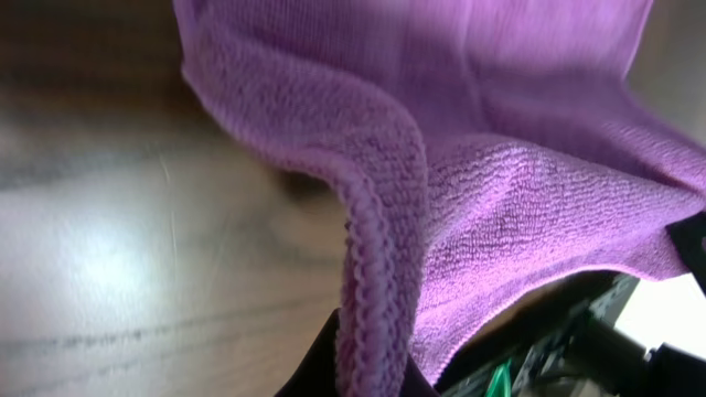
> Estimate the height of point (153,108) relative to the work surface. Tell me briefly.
Point (153,108) is 0.0 centimeters above the work surface.
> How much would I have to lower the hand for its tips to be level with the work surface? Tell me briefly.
To bring its tips level with the work surface, the hand must descend 5.9 centimeters.
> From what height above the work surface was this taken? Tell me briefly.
The lens's height over the work surface is 11.3 centimeters.
